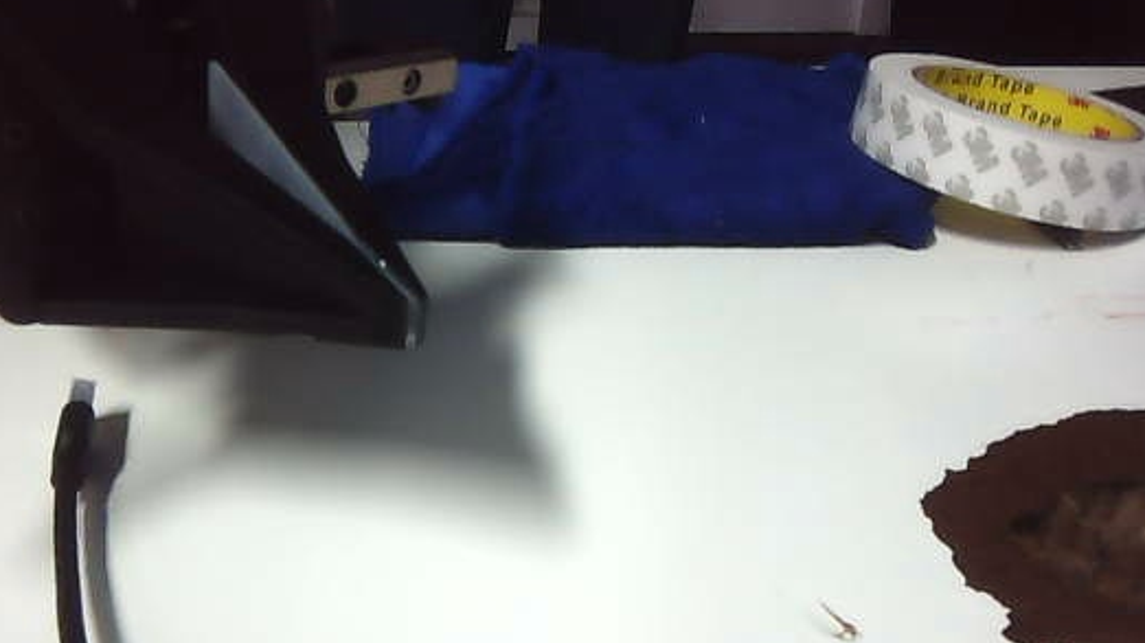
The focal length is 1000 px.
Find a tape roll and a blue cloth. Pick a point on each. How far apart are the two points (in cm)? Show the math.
Tape roll: pixel (1029, 150), depth ≈ 31.6 cm
Blue cloth: pixel (556, 145), depth ≈ 37.2 cm
Gap across the image ≈ 15.3 cm
Depth gap = 37.2 − 31.6 = 5.6 cm
Total distance = √(gap across the image² + depth gap²) = √(15.3² + 5.6²) = 16.3 cm
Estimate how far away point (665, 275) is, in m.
0.317
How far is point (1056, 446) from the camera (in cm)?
24.2
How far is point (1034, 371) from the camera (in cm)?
27.1
